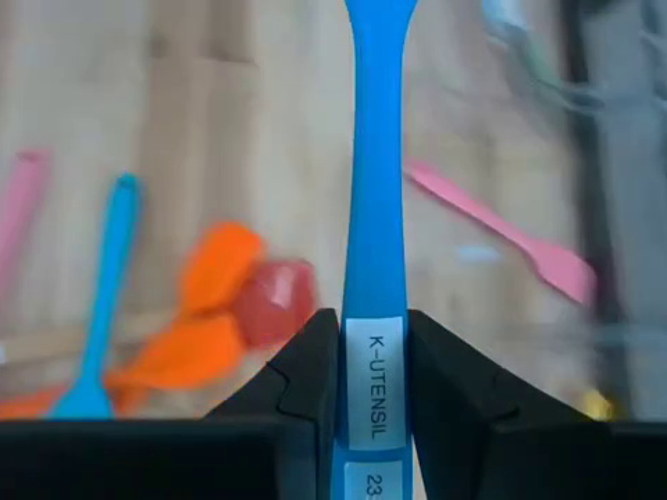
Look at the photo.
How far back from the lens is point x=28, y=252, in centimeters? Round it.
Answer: 29 centimeters
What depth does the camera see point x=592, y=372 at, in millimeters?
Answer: 405 millimeters
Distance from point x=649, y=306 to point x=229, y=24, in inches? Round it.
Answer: 17 inches
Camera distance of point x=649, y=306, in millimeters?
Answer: 401 millimeters
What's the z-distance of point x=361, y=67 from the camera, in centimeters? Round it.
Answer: 10 centimeters
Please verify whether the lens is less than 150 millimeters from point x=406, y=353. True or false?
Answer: true
